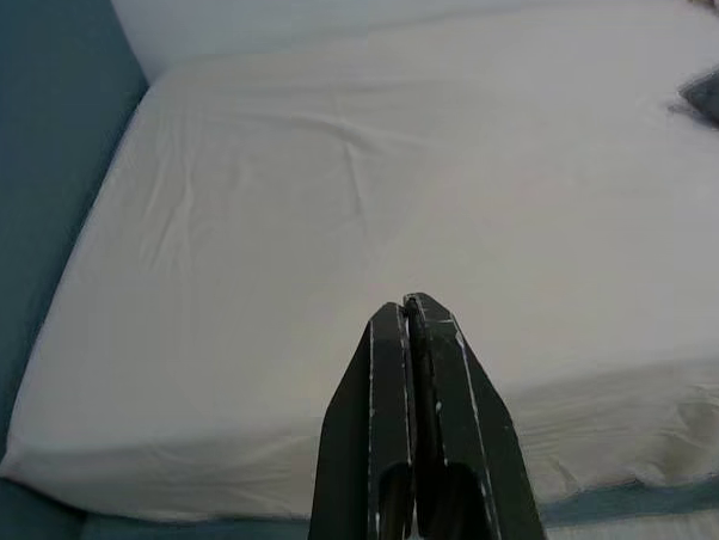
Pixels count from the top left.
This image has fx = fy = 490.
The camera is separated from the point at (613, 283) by 48 cm.
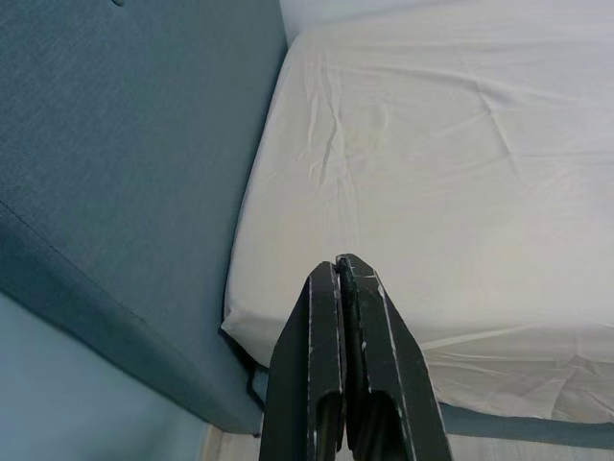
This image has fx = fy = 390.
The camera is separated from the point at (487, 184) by 53 cm.
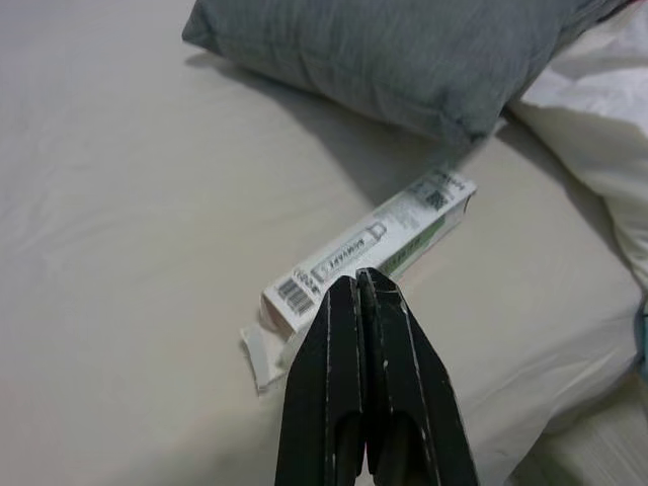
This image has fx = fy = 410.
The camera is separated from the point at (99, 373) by 25 cm.
